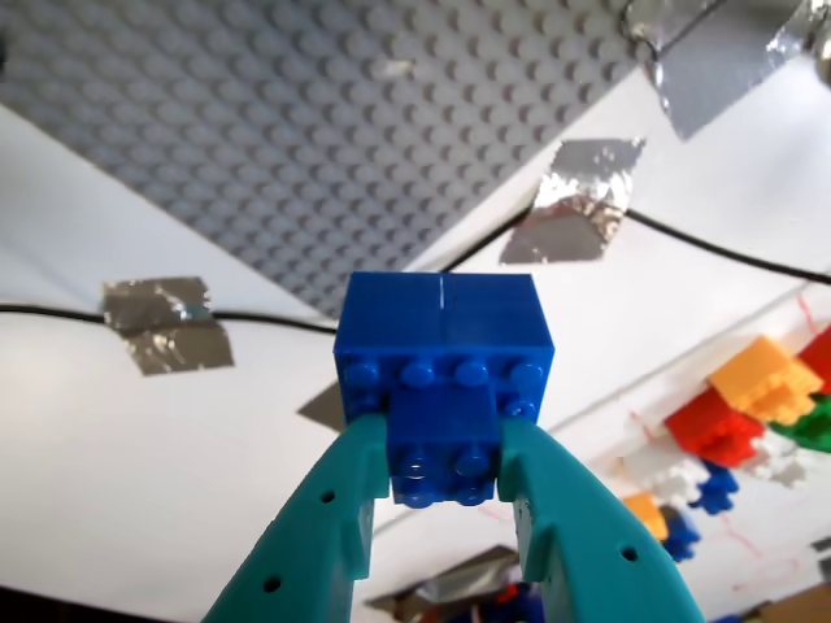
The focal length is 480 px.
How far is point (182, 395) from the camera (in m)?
0.193
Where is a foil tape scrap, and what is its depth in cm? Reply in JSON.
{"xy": [165, 325], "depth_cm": 16.9}
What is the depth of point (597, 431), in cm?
26.1
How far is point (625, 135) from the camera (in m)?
0.163
